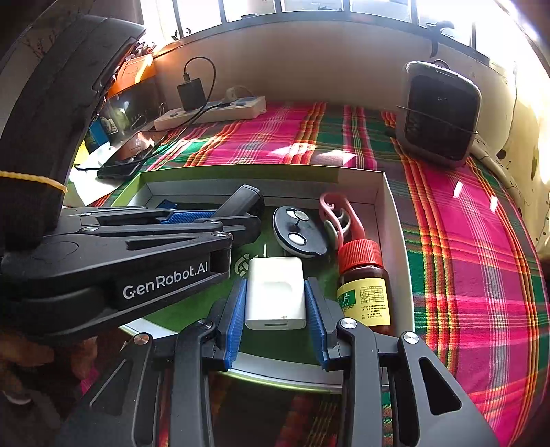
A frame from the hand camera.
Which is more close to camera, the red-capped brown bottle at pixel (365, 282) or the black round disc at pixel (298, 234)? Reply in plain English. The closer one is the red-capped brown bottle.
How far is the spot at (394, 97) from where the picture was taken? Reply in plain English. 31.9 centimeters from the camera.
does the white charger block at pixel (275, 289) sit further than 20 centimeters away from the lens No.
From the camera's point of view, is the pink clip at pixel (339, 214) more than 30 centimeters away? No.
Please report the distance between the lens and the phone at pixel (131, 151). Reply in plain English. The phone at pixel (131, 151) sits about 29.3 centimeters away.
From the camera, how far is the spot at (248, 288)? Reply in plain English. 11.4 centimeters or so.
